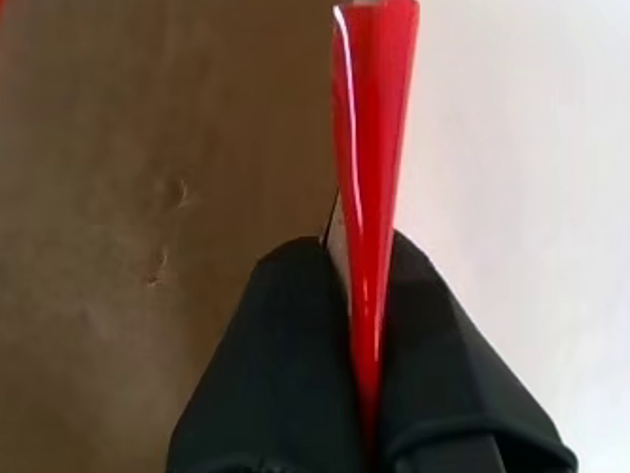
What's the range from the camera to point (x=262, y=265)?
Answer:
7.5 cm
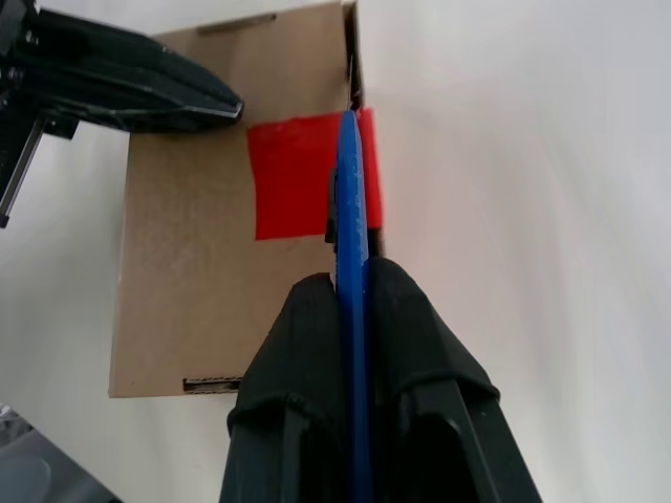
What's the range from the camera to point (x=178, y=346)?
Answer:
12.2 cm
